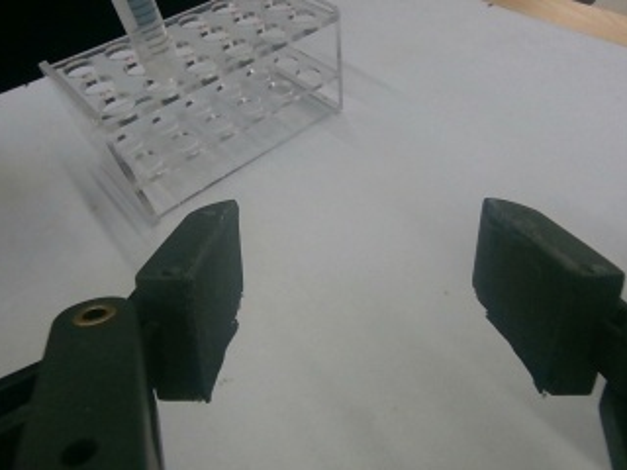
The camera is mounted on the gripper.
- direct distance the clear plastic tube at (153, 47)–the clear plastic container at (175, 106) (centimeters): 3.1
